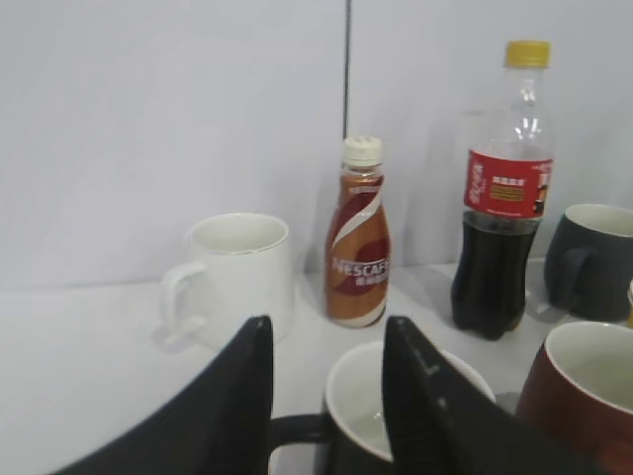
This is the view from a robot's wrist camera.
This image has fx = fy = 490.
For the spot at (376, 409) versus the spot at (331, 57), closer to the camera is the spot at (376, 409).
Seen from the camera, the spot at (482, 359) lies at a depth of 39 cm.
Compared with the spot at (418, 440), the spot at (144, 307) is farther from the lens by 36 cm.
